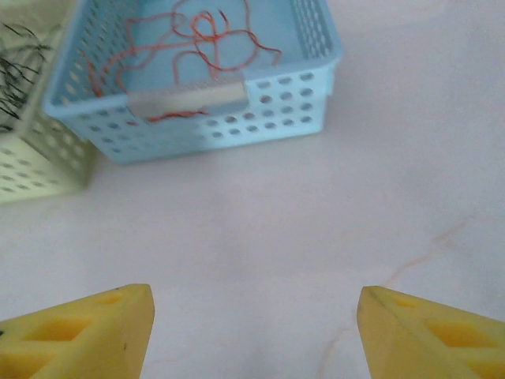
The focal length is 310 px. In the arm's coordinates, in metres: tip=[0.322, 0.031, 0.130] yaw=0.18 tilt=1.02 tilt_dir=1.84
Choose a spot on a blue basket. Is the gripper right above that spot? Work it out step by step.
Blue basket: at (259, 103)
Spot straight below the gripper: (281, 339)
Error right in the image ≈ -0.005 m
Error up in the image ≈ 0.144 m
Image right, in the arm's axes = (cos(yaw), sin(yaw)) = (cos(0.18), sin(0.18)) = (0.984, 0.179)
Image up, in the arm's axes = (-sin(yaw), cos(yaw)) = (-0.179, 0.984)
Move = error right × image right + error up × image up = -0.005 × (0.984, 0.179) + 0.144 × (-0.179, 0.984) = (-0.031, 0.141) m
Target = tip + move = (0.322, 0.031) + (-0.031, 0.141) = (0.291, 0.172) m
Length of the move = √((-0.031)² + 0.141²) = 0.144 m
Lined up (within 0.02 m)? 0.144 ≥ 0.02, so no
